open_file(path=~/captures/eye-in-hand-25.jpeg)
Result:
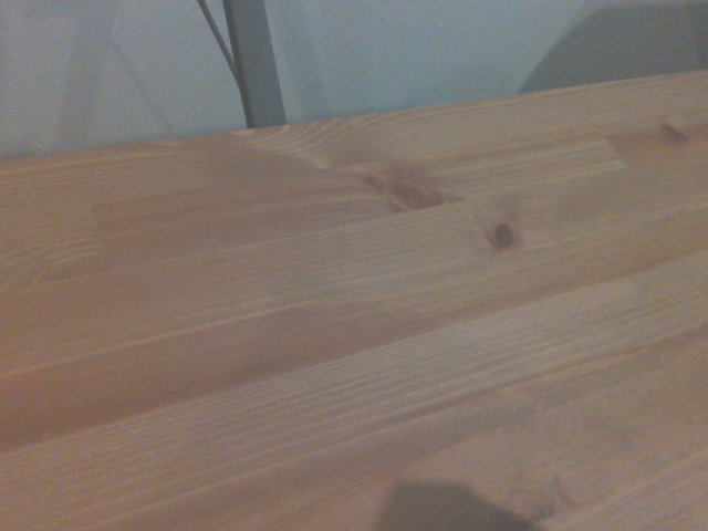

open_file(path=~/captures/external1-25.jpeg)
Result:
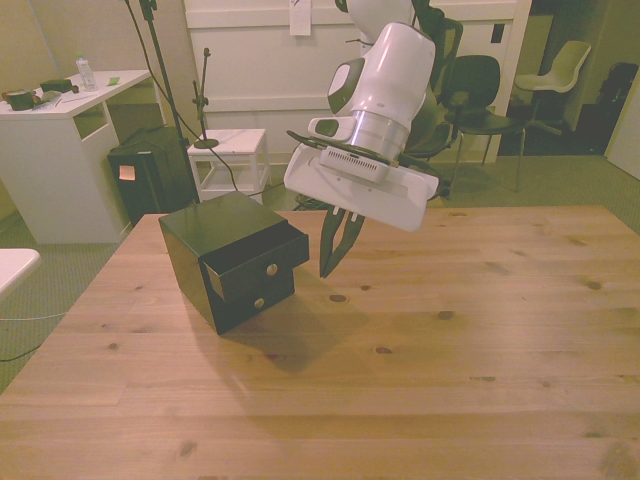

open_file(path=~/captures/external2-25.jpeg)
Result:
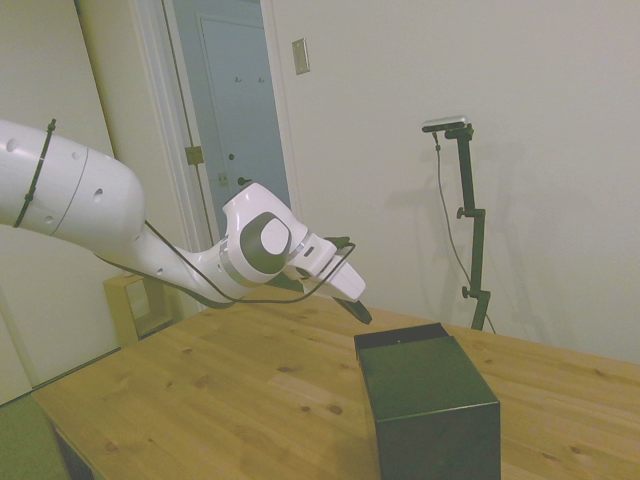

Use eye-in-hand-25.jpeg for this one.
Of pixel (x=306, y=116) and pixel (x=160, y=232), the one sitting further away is pixel (x=306, y=116).
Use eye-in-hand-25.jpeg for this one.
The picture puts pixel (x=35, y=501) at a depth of 11 in.
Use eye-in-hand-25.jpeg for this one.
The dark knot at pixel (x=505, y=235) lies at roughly 16 in from the camera.
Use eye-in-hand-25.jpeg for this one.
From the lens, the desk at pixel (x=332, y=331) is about 13 in away.
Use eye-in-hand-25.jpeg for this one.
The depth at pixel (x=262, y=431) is 12 in.
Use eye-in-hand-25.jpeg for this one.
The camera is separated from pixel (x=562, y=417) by 13 in.
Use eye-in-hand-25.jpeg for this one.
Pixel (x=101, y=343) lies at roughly 12 in from the camera.
